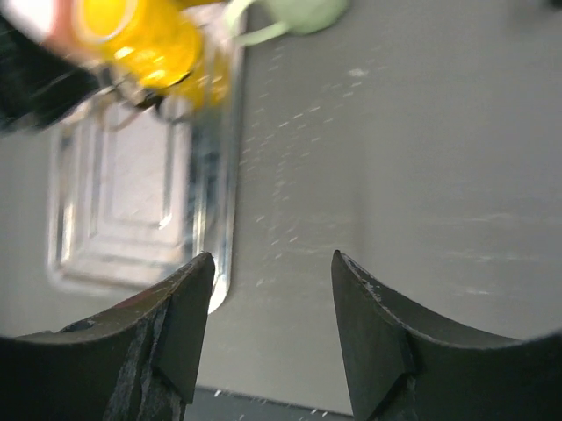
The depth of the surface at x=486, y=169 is 27 cm.
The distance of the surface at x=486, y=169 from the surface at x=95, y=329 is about 29 cm.
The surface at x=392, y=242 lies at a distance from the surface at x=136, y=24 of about 29 cm.
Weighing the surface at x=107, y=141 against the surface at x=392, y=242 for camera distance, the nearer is the surface at x=392, y=242.
